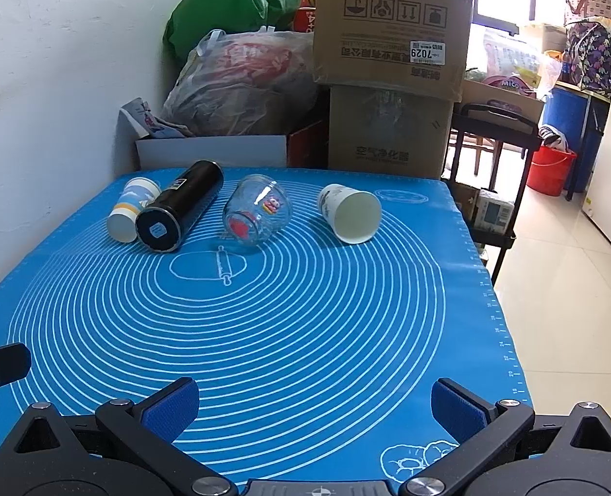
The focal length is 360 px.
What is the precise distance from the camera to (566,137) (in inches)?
70.42

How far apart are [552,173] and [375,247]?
6.706 ft

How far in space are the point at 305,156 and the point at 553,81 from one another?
1.928 ft

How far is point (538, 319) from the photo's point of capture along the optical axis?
983mm

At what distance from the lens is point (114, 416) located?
7.5 centimetres

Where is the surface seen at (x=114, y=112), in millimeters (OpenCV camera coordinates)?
(-414, -307, 679)

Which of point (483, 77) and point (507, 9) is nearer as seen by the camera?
point (483, 77)

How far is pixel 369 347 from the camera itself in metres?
0.309

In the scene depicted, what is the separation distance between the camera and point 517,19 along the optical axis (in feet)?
7.225

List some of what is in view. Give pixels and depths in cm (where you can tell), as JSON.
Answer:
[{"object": "yellow band", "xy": [126, 207]}, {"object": "black cylindrical flask", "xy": [179, 212], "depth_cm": 43.7}, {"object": "red cartoon sticker", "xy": [239, 226], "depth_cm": 42.7}, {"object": "blue silicone baking mat", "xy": [274, 326], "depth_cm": 33.3}]

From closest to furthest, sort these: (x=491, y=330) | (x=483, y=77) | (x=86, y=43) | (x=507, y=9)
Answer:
(x=491, y=330) → (x=86, y=43) → (x=483, y=77) → (x=507, y=9)

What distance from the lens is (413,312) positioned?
347mm

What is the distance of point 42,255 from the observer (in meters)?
0.460

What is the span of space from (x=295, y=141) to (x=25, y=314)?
1.815 feet

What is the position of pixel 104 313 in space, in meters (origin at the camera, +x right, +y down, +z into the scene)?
(-0.220, 0.064, 0.349)

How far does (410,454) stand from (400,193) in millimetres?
460

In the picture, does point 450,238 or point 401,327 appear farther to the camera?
point 450,238

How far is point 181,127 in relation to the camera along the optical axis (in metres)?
0.691
